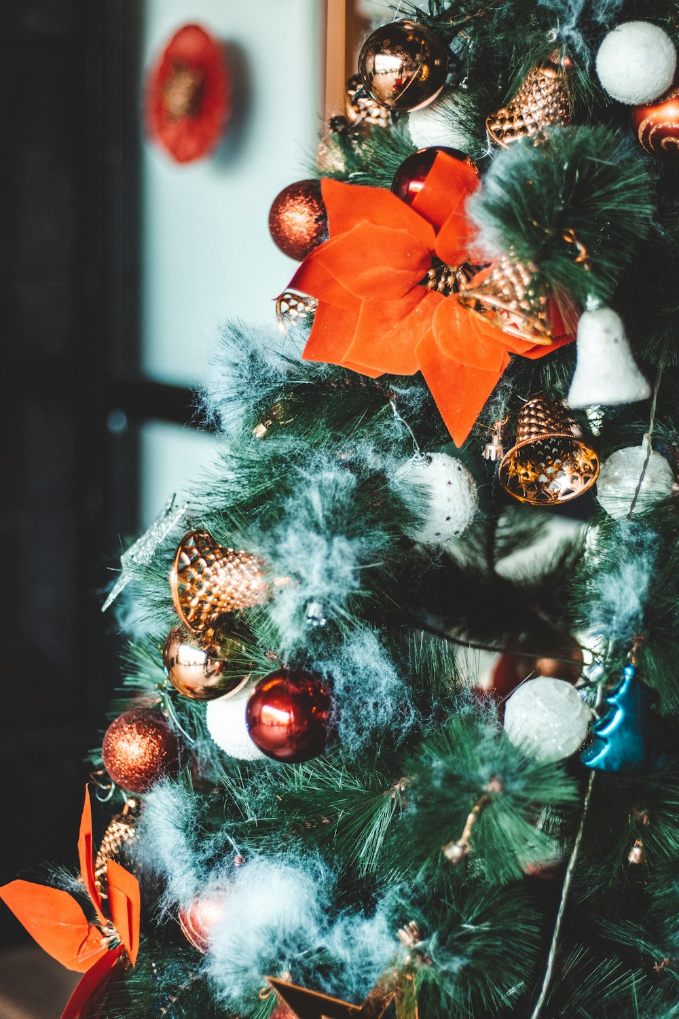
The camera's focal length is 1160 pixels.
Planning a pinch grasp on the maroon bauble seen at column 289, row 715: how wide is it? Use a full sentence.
From the image, the width of the maroon bauble seen at column 289, row 715 is estimated at 5.2 centimetres.
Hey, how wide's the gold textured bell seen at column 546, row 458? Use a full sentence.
Width-wise, the gold textured bell seen at column 546, row 458 comes in at 6.1 centimetres.
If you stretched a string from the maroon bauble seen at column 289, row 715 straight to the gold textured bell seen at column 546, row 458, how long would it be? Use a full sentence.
The straight-line distance between the maroon bauble seen at column 289, row 715 and the gold textured bell seen at column 546, row 458 is 23.1 centimetres.
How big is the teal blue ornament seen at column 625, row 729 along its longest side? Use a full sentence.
The true length of the teal blue ornament seen at column 625, row 729, not its pixel size, is 6.1 centimetres.
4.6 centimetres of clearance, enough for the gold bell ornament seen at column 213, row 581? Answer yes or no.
No.
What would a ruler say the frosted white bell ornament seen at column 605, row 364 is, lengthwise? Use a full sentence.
In the real world, the longest dimension of the frosted white bell ornament seen at column 605, row 364 is about 5.5 centimetres.
